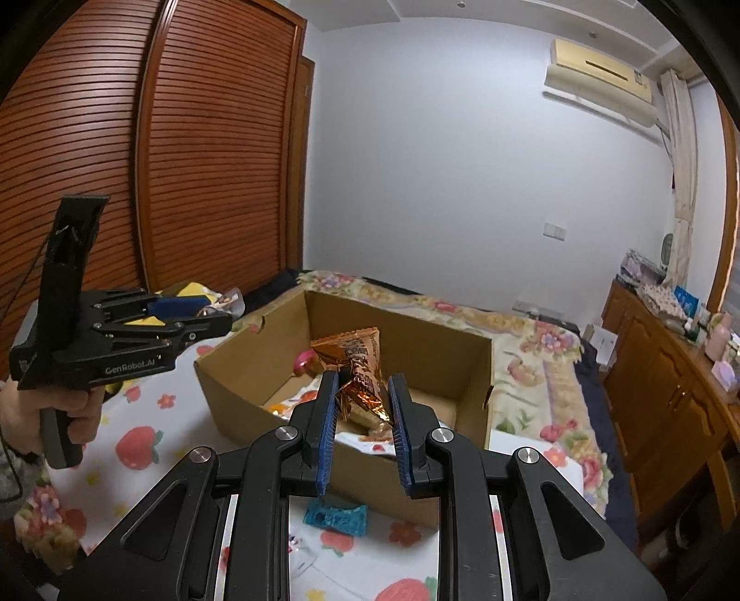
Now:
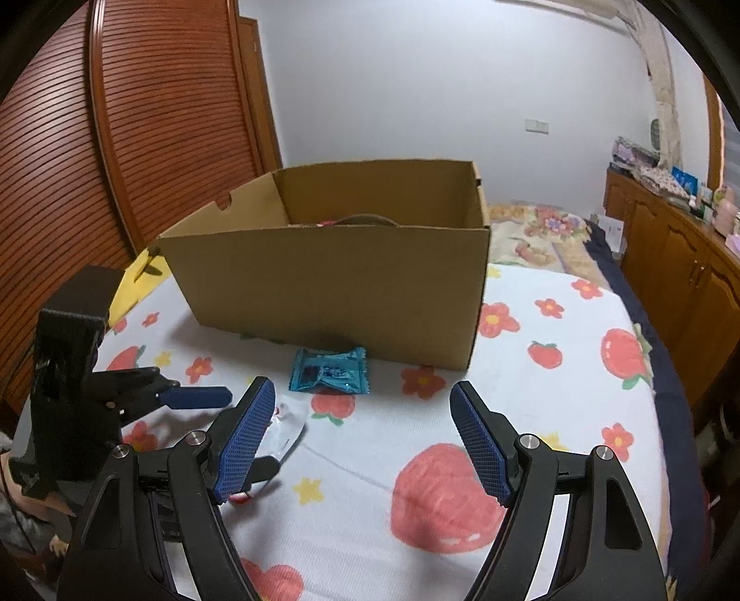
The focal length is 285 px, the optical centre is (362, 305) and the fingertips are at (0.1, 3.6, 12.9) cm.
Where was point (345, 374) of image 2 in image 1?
[349, 522]
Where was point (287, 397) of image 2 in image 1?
[304, 532]
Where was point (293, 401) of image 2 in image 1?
[309, 537]
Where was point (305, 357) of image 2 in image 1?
[319, 506]
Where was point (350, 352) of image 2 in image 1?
[355, 509]
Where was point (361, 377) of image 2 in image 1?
[361, 525]
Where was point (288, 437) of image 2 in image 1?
[304, 561]
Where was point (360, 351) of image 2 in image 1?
[363, 507]
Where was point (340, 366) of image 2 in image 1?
[347, 517]
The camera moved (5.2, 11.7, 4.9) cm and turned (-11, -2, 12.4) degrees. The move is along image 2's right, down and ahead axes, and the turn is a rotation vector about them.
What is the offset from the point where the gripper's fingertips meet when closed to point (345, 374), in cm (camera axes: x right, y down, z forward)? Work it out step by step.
In image 1: (349, 522)
Lens distortion: too large to triangulate
Depth by eye ≈ 21.6 cm
Right of the camera = (x - centre x) · depth / focal length = (345 - 362) · 21.6 / 285 = -1.3 cm
Down from the camera = (y - centre y) · depth / focal length = (374 - 305) · 21.6 / 285 = 5.2 cm
From the fingertips = (right, down, depth) - fingertips = (-1.3, 5.2, 21.6) - (0.1, 3.6, 12.9) = (-1.4, 1.6, 8.7) cm
If I closed now, would that point be between the fingertips? no
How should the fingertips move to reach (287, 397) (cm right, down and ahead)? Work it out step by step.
In image 1: (304, 532)
Lens distortion: large, but it has little effect on this depth
Corrected for the turn = (304, 532) rotated by (11, 2, -12.4) degrees = (359, 458)
Disparity in x = 359 - 287 = 72 px
Pixels from centre = 359 - 362 = -3 px
Depth = (focal length · move right - pixels from centre · move ahead) / disparity = (285 · 5.2 - (-3) · 4.9) / 72 = (1482 - (-14.7)) / 72 = 1496.7 / 72 = 20.8 cm
Right of the camera ≈ -5.7 cm
Down from the camera ≈ 7.1 cm
From the fingertips = (right, down, depth) - fingertips = (-5.7, 7.1, 20.8) - (0.1, 3.6, 12.9) = (-5.8, 3.5, 7.9) cm
If I closed now, would that point be between the fingertips? no
